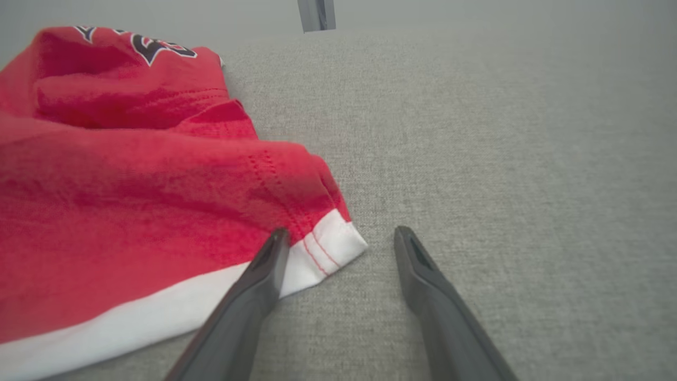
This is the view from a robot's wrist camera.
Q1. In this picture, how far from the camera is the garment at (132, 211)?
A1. 0.103m

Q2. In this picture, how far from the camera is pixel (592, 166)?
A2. 0.111m

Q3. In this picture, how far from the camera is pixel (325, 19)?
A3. 0.523m

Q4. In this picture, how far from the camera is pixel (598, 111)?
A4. 0.134m

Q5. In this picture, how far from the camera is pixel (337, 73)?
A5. 0.181m

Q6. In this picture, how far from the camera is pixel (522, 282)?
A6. 0.086m

